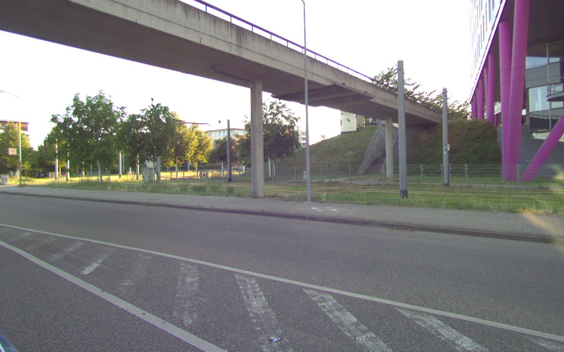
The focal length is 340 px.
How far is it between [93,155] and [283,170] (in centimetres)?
2341

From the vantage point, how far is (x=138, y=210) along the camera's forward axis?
43.5 feet

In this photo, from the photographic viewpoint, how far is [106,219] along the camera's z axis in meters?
10.5

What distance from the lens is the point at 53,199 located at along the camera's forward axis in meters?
19.1

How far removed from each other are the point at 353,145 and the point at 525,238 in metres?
35.8

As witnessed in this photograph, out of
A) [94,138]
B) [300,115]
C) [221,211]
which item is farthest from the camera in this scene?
[300,115]

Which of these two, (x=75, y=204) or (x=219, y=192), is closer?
(x=75, y=204)

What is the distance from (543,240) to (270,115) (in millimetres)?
27759

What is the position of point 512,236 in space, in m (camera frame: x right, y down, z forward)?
(5.04, 1.29, 7.84)

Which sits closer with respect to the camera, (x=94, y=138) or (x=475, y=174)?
(x=94, y=138)

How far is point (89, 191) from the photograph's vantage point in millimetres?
23152

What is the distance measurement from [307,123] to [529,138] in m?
27.5

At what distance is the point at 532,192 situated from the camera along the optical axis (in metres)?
18.9

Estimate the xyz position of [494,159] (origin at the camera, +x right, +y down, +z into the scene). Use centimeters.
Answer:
(1860, -146, 3113)

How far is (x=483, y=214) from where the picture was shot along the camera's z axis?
10500 millimetres

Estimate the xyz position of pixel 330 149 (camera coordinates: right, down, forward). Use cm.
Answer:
(615, -339, 4438)

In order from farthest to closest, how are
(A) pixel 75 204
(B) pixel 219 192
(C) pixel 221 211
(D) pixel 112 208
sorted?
(B) pixel 219 192
(A) pixel 75 204
(D) pixel 112 208
(C) pixel 221 211

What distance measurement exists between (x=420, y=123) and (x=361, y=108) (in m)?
15.0

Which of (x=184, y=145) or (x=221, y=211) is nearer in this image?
(x=221, y=211)

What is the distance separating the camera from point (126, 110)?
100 feet

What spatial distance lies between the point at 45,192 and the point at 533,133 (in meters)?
40.3

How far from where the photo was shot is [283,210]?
12.1m

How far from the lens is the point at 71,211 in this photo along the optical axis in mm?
12645
